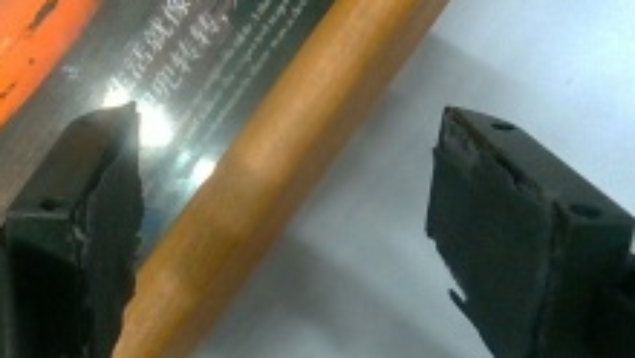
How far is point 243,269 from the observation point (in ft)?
0.410

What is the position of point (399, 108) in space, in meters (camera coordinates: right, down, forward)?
(0.021, -0.019, 0.167)

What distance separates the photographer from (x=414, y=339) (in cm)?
14.6

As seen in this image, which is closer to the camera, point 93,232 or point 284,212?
point 93,232

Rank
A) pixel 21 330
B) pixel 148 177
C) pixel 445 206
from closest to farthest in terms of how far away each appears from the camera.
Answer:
pixel 21 330 → pixel 445 206 → pixel 148 177

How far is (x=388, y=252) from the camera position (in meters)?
0.154

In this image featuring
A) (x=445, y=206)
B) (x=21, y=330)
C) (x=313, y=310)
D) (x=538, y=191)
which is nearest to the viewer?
(x=21, y=330)

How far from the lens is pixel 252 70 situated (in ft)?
0.406

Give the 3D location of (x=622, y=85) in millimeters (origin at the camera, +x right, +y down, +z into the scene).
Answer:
(74, -24, 166)

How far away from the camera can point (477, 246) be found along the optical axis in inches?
3.64

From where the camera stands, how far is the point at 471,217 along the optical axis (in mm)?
93

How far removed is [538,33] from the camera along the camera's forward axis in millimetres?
173

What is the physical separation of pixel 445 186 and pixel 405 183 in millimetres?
58

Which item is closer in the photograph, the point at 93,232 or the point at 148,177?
the point at 93,232

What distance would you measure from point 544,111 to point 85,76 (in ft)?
0.366

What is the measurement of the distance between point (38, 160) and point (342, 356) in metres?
0.080

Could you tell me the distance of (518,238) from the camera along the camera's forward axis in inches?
3.22

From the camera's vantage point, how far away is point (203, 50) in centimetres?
12.7

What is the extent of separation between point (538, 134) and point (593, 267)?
9.3 cm

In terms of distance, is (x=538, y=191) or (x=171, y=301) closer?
(x=538, y=191)

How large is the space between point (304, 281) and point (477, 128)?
7.1cm

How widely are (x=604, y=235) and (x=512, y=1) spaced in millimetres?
120

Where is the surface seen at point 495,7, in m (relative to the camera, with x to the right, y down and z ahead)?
(0.048, -0.047, 0.177)
